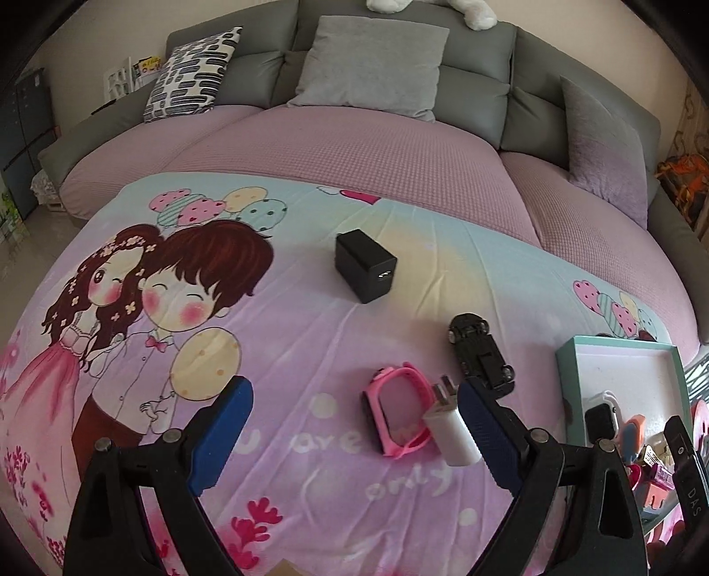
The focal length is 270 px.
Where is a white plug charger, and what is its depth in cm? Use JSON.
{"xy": [452, 432], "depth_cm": 14.3}
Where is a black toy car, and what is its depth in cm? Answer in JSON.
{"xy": [481, 355], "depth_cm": 18.6}
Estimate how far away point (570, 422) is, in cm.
16.3
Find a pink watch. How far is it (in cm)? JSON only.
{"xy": [397, 410], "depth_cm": 18.3}
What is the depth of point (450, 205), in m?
0.362
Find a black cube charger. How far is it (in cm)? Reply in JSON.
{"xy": [366, 266], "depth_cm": 20.6}
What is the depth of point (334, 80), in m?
0.543
